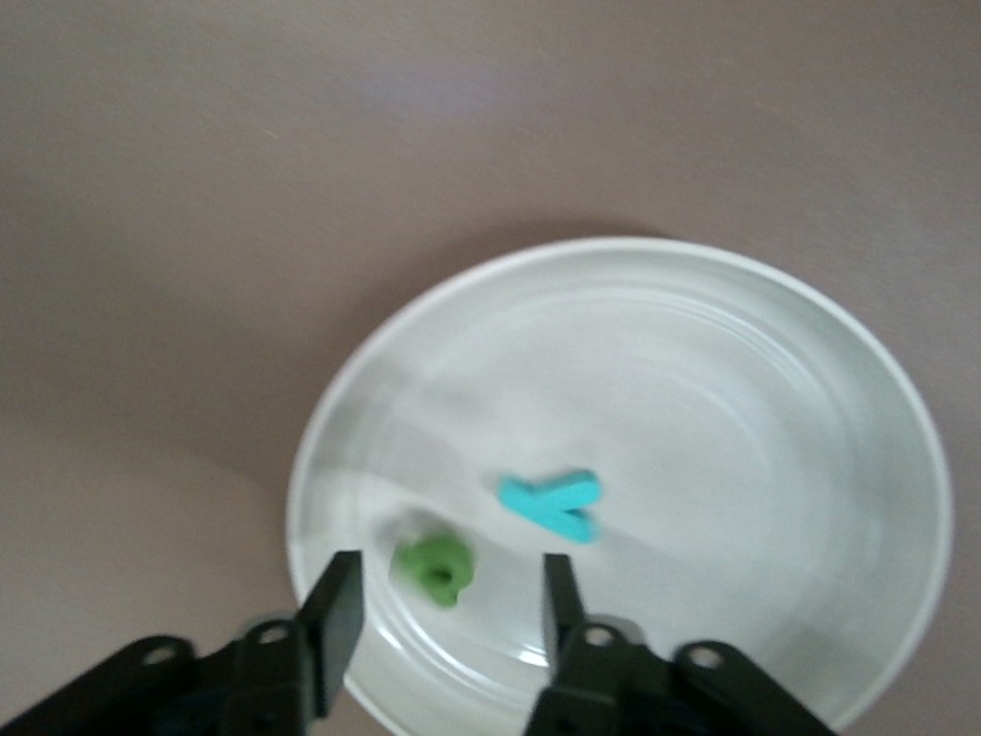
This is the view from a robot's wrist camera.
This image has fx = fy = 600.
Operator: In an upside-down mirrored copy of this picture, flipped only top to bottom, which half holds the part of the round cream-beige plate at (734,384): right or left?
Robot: right
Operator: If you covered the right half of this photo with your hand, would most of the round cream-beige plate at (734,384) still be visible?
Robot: no
